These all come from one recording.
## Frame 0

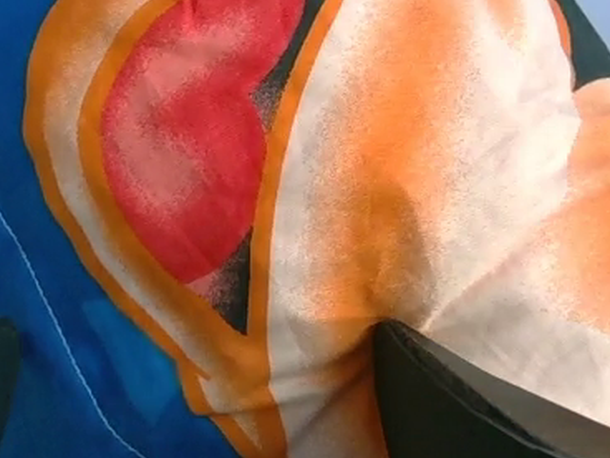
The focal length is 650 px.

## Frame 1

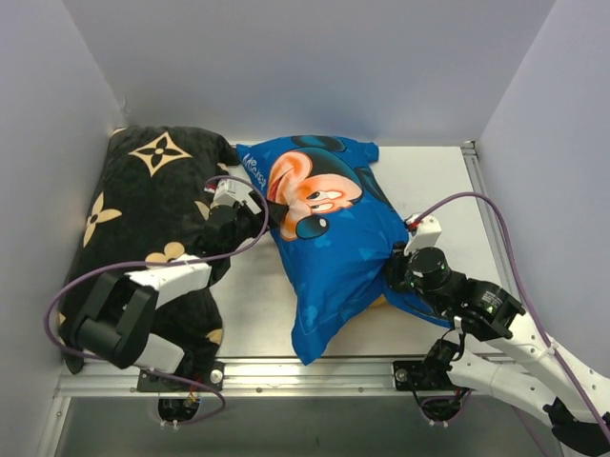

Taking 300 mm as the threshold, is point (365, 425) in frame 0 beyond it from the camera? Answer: No
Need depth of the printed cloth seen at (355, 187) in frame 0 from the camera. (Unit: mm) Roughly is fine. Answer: 144 mm
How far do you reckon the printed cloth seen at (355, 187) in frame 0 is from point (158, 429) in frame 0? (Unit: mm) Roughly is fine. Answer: 69 mm
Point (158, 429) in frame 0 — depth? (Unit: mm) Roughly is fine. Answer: 140 mm
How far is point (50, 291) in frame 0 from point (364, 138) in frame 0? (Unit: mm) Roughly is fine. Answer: 78 mm
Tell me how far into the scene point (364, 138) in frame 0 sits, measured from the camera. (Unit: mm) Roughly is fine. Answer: 145 mm
